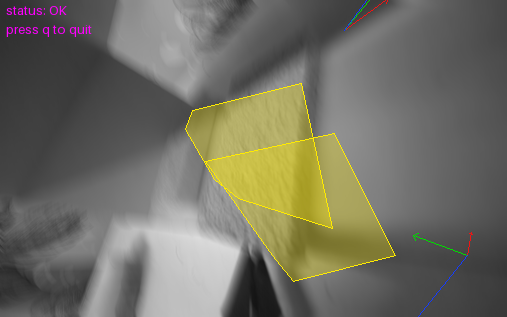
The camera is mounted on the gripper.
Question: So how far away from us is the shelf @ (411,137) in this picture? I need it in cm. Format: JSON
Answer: {"value_cm": 6.7}

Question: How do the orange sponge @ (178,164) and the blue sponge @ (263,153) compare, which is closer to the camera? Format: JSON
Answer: {"value": "blue sponge"}

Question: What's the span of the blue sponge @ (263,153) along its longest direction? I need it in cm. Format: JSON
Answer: {"value_cm": 12.0}

